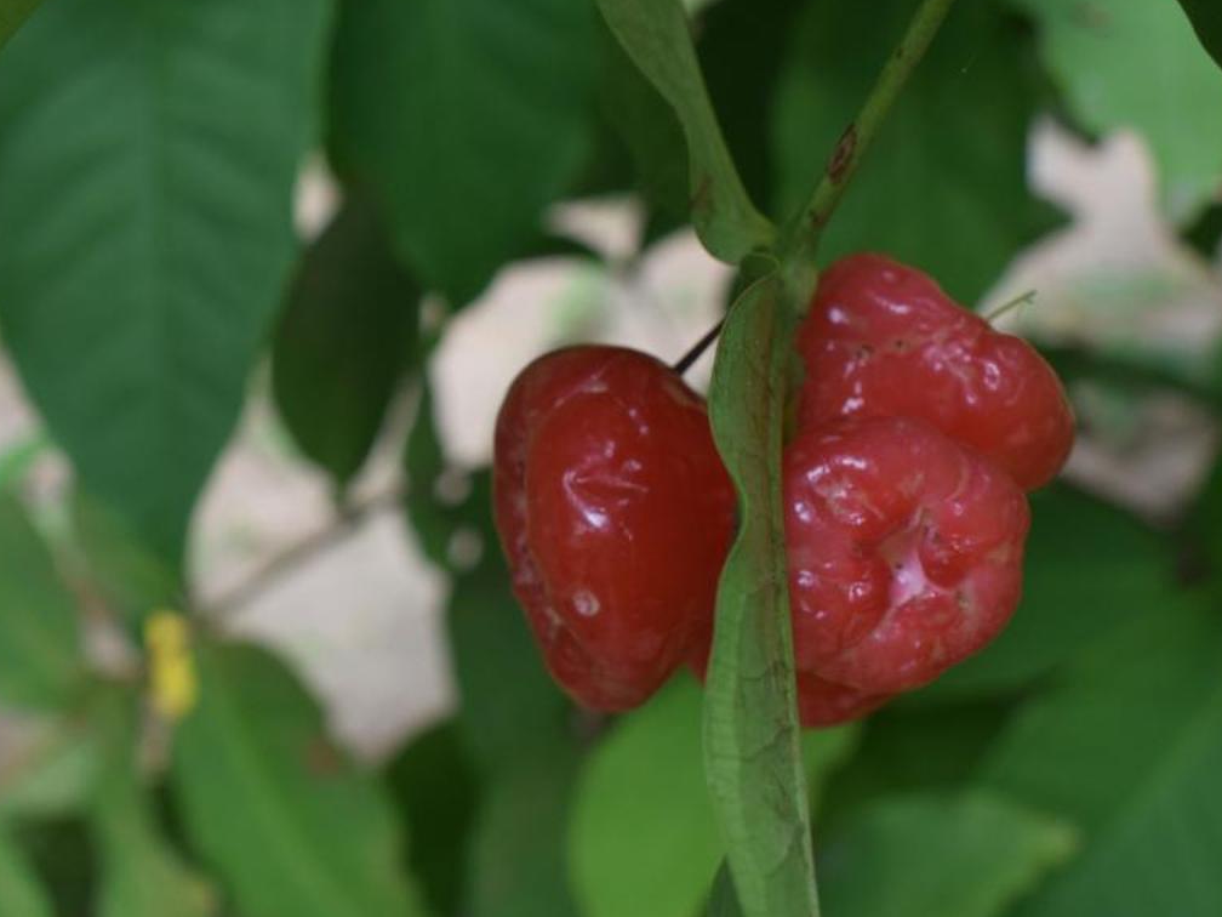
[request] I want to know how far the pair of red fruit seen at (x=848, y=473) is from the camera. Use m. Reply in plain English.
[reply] The z-distance from the camera to the pair of red fruit seen at (x=848, y=473) is 0.29m.
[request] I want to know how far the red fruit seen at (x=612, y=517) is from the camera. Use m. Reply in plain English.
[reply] The z-distance from the camera to the red fruit seen at (x=612, y=517) is 0.30m.
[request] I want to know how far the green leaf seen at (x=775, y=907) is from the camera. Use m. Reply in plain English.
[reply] The z-distance from the camera to the green leaf seen at (x=775, y=907) is 0.24m.
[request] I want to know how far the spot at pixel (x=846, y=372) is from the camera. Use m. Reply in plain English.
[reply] The z-distance from the camera to the spot at pixel (x=846, y=372) is 0.31m.
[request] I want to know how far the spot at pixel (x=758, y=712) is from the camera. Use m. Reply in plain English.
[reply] The z-distance from the camera to the spot at pixel (x=758, y=712) is 0.25m.
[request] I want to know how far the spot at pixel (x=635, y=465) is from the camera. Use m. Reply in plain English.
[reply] The z-distance from the camera to the spot at pixel (x=635, y=465) is 0.30m.
